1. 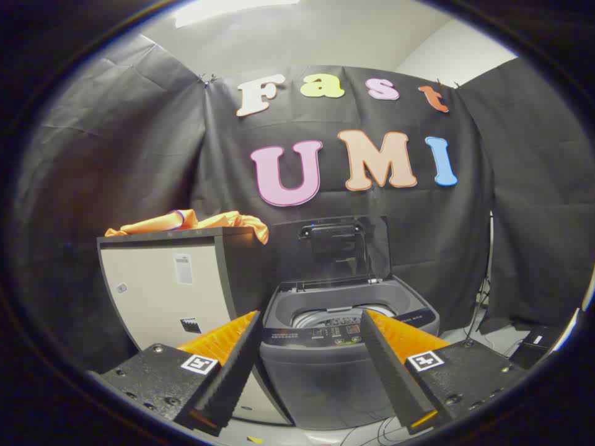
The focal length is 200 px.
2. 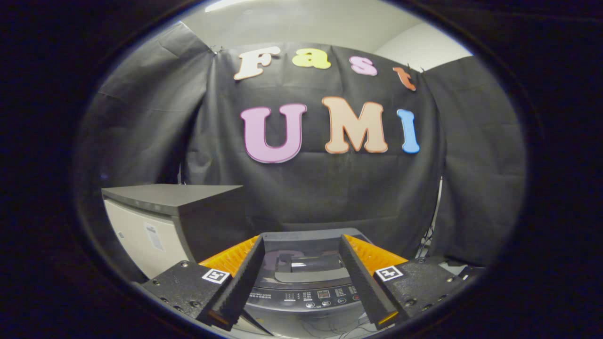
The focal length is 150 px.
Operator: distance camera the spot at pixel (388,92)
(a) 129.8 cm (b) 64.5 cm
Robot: (b)
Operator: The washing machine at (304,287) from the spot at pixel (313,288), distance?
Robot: 1.8 cm
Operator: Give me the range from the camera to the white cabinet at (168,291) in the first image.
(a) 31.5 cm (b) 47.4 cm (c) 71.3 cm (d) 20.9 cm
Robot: (a)
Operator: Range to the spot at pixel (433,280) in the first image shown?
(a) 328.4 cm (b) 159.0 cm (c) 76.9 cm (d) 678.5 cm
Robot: (c)
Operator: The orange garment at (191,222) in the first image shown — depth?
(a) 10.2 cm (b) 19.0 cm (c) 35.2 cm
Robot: (c)
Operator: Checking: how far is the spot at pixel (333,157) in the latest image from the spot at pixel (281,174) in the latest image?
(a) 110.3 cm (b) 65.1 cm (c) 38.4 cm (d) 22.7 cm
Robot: (d)
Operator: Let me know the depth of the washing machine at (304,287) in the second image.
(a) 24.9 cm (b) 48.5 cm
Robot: (a)
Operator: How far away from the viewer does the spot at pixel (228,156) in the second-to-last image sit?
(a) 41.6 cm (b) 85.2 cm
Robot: (b)
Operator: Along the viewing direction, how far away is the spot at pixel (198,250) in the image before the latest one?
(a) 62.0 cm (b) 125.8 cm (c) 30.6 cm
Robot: (c)
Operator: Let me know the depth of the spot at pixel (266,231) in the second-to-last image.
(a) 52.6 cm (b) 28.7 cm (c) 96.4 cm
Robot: (a)
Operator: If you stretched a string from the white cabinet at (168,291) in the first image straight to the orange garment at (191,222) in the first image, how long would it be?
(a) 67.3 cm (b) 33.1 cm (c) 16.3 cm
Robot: (c)
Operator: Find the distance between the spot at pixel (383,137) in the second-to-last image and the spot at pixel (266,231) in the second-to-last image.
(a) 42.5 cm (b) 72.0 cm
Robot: (b)
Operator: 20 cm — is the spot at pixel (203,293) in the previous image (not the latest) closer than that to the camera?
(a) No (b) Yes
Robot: (a)
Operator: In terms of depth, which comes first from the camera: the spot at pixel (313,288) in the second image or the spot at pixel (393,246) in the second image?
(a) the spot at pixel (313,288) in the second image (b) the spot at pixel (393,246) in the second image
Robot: (a)
